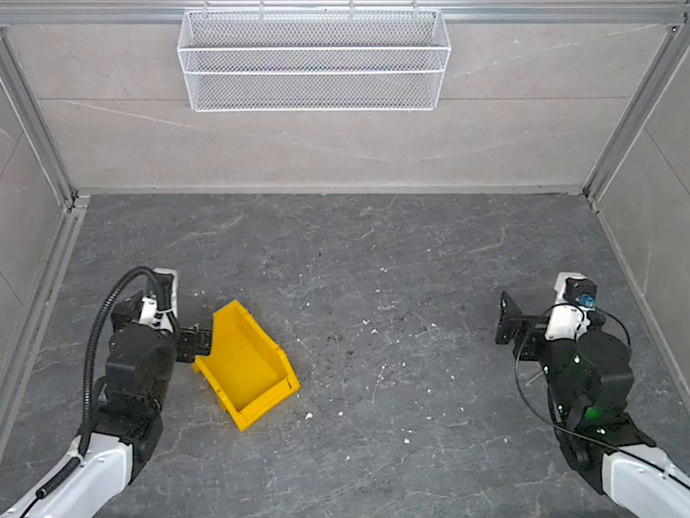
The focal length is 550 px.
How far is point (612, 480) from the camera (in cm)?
59.8
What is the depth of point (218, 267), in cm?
110.3
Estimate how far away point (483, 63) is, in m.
1.037
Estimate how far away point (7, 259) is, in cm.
102.5
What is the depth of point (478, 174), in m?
1.242
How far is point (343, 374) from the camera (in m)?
0.956
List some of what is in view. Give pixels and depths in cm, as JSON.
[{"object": "white wire mesh basket", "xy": [223, 67], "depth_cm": 90.4}]
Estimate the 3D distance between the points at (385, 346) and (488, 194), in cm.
47.1
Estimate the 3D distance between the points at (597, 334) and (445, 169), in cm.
62.1
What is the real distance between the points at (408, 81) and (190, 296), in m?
0.571
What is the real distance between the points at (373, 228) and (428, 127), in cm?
23.9
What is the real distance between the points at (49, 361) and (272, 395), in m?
0.407
